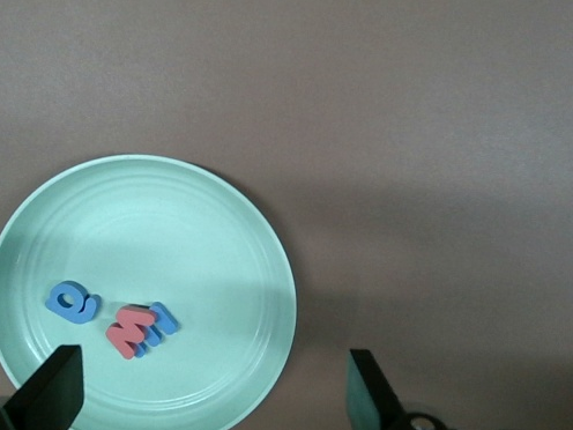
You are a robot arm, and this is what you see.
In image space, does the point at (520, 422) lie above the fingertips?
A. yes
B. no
B
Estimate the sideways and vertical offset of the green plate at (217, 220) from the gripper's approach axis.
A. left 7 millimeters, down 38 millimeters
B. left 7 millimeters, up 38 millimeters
B
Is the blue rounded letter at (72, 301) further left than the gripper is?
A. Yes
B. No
A
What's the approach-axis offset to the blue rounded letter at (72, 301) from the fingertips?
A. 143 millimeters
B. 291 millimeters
A
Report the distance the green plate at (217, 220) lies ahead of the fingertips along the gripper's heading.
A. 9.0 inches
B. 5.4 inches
B
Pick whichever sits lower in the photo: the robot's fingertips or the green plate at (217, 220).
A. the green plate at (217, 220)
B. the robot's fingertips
B
